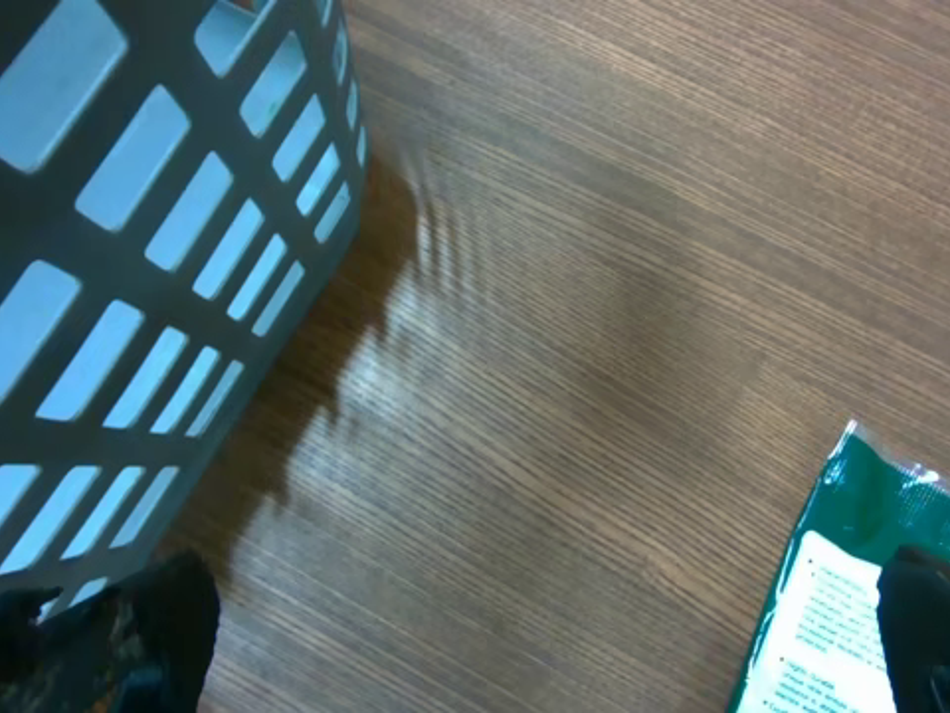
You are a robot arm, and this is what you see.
> Left of the end effector or right of it, where's the grey basket at pixel 121,270?
left
> If I'm looking through this camera, how far away is the grey basket at pixel 121,270, in centimetres? Number only.
14.8
> Based on the hand-eye camera, up or down to aim at the grey basket at pixel 121,270?
up
